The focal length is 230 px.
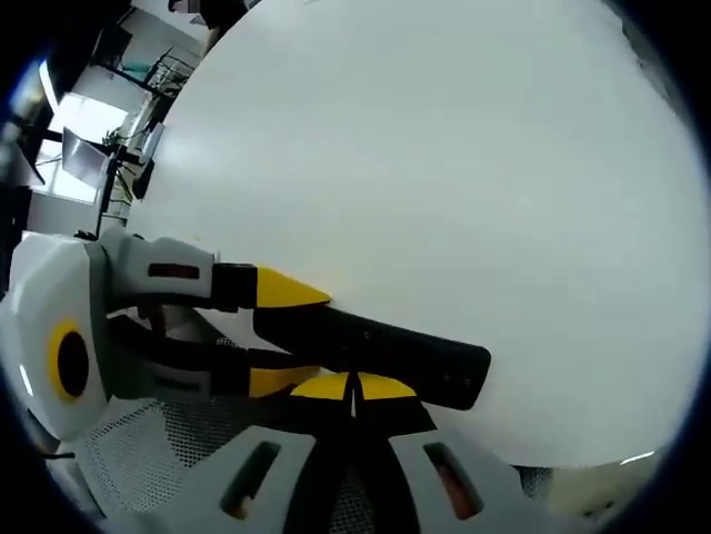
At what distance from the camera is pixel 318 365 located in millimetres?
141

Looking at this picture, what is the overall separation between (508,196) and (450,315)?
7.8cm

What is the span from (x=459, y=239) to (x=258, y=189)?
16.3cm

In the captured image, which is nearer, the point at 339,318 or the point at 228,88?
the point at 339,318

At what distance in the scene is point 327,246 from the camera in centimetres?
15.3

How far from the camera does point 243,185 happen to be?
19.2 cm

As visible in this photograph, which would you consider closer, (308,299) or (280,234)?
(308,299)

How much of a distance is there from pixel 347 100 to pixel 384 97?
0.032 metres

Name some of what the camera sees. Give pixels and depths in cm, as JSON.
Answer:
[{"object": "remote", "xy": [417, 354], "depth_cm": 11.9}, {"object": "table", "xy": [444, 167], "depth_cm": 12.6}]

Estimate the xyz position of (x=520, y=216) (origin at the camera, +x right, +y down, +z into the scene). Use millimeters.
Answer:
(95, -29, 108)

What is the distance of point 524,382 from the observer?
99 mm

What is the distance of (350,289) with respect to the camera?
0.144 m

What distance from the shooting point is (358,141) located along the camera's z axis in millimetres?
150

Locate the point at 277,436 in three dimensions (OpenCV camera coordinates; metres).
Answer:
(-0.025, 0.054, 0.057)

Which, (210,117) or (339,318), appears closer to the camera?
(339,318)

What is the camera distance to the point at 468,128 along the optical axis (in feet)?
0.396

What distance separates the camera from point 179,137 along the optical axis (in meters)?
0.303

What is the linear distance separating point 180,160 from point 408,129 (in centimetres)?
35.9
